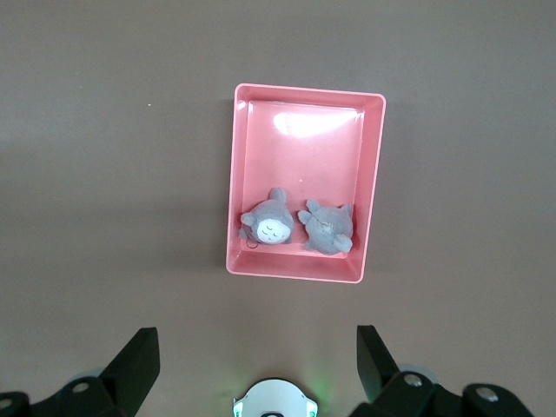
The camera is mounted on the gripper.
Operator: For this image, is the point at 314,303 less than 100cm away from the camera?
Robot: yes
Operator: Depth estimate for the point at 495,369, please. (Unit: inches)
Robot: 28.6in
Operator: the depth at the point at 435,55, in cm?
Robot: 60.6cm
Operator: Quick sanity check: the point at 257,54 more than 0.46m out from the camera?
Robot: yes
